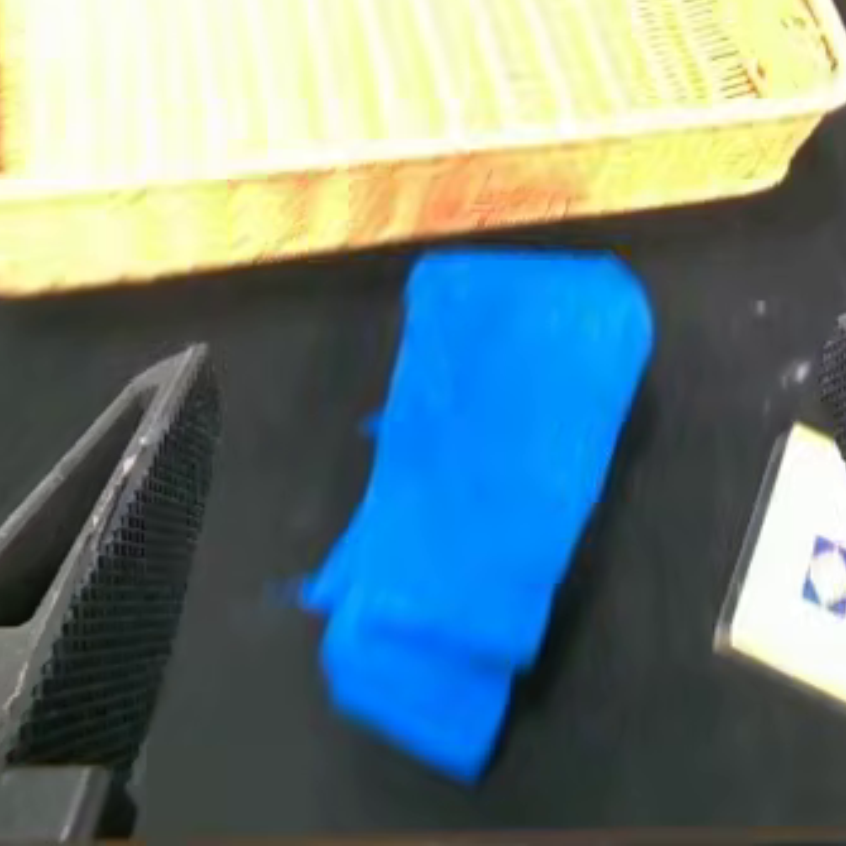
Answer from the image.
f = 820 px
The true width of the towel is 3.1 inches.
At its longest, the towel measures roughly 7.3 inches.
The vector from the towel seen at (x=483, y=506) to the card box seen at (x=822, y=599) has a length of 5.5 inches.
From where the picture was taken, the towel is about 11.1 inches away.
